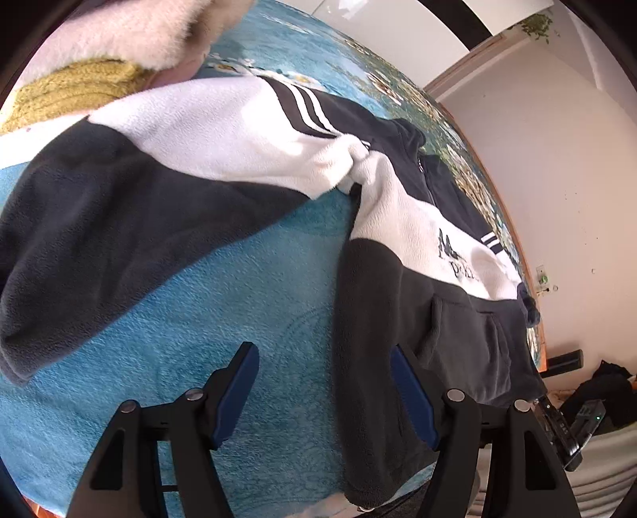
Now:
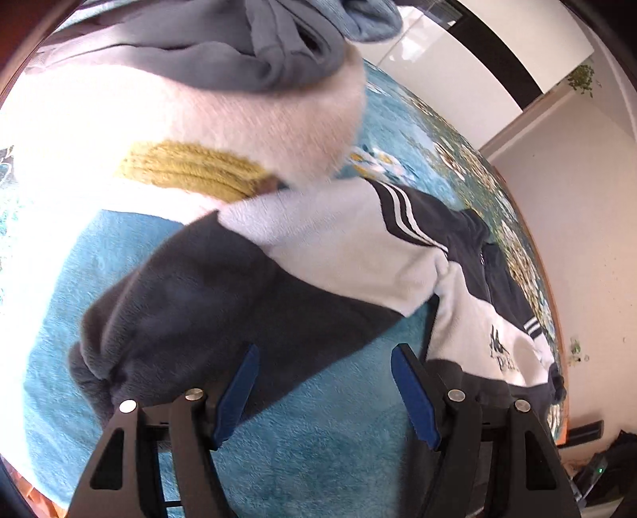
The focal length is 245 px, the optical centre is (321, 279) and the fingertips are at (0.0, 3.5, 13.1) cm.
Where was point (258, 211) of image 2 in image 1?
[125, 105]
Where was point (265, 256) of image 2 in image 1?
[131, 143]
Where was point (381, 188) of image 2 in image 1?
[278, 84]
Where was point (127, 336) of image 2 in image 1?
[5, 237]
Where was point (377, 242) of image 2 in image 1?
[272, 129]
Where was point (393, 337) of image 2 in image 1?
[301, 226]
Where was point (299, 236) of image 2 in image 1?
[170, 123]
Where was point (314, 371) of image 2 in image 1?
[188, 260]
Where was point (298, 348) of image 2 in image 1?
[168, 234]
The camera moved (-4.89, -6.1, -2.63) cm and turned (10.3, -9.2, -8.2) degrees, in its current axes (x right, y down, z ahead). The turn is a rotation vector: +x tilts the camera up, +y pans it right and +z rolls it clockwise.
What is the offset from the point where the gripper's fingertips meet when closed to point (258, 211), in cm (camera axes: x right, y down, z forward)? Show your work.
Match in image 1: (125, 105)
Lens distortion: too large to triangulate
Estimated depth ~ 14.2 cm
Right of the camera ~ -3.9 cm
Down from the camera ~ -4.1 cm
From the fingertips = (right, down, depth) - fingertips = (-3.9, -4.1, 14.2) - (0.0, 3.5, 13.1) = (-3.9, -7.6, 1.1) cm
Would the fingertips close on that exact spot? no
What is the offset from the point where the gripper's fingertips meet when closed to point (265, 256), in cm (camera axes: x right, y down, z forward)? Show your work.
Match in image 1: (131, 143)
Lens distortion: too large to triangulate
Estimated depth ~ 16.0 cm
Right of the camera = (x - centre x) * depth / focal length = (265 - 321) * 16.0 / 245 = -3.7 cm
Down from the camera = (y - centre y) * depth / focal length = (256 - 279) * 16.0 / 245 = -1.5 cm
From the fingertips = (right, down, depth) - fingertips = (-3.7, -1.5, 16.0) - (0.0, 3.5, 13.1) = (-3.7, -5.0, 2.9) cm
Would the fingertips close on that exact spot? no
